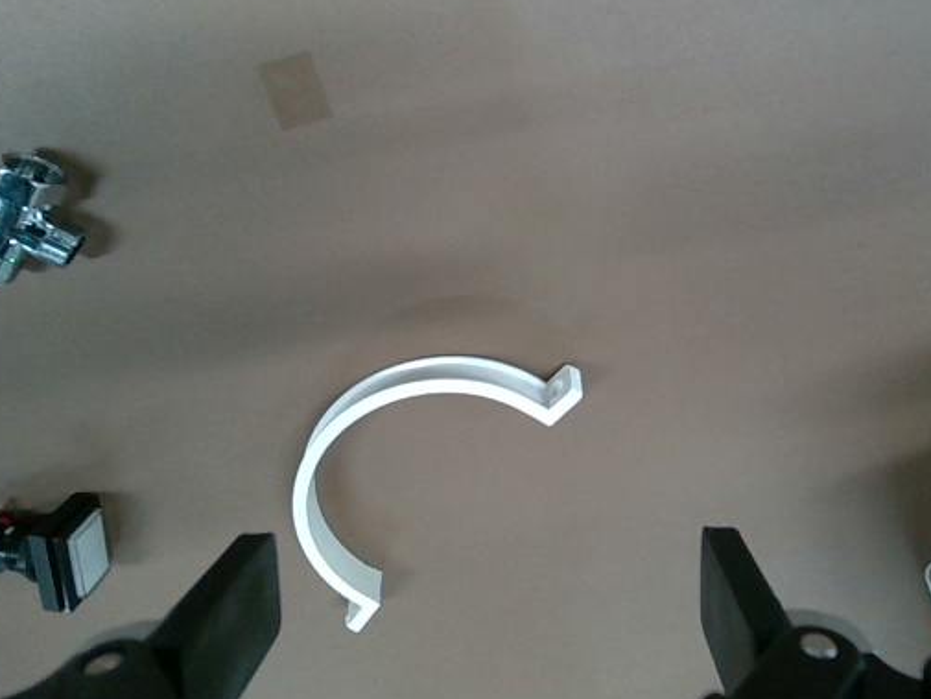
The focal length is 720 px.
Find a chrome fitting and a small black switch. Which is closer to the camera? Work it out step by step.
Chrome fitting: at (17, 214), depth ≈ 29.9 cm
Small black switch: at (45, 548), depth ≈ 34.7 cm
Comparison: 29.9 < 34.7
Answer: chrome fitting
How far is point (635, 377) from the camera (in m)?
0.385
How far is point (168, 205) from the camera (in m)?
0.321
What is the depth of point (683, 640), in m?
0.467
